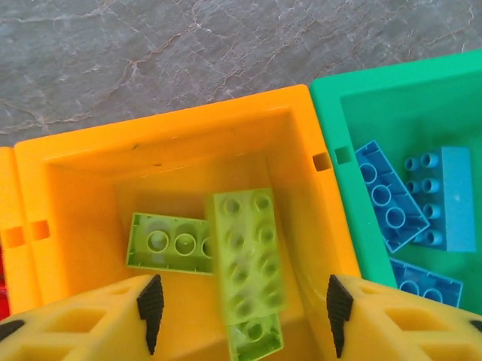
**The green bin at x=392, y=83, left of the hand or right of it? Reply in plain English.**
Right!

**Compute the distance along the gripper's forward axis from the finger tips to the green bin at x=392, y=83. Reply in plain English.**
Roughly 6.7 cm.

